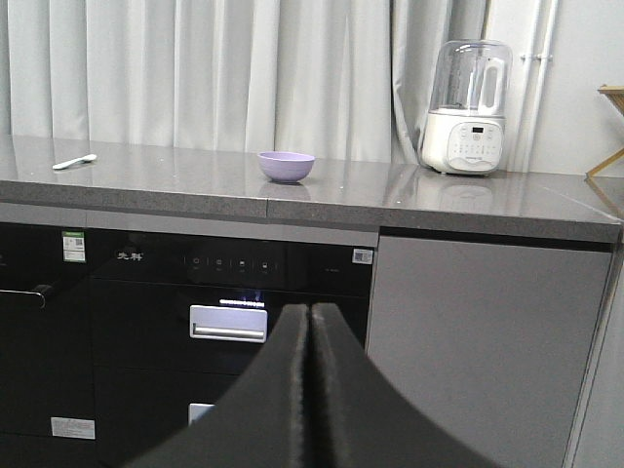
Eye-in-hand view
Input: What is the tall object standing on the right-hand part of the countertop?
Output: It is a white blender with a transparent jug.
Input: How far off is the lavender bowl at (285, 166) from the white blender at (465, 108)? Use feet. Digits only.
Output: 2.0
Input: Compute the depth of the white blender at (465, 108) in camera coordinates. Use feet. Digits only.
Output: 4.5
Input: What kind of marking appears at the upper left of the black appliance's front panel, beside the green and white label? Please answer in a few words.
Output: White Chinese characters
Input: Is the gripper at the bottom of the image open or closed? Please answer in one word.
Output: Closed
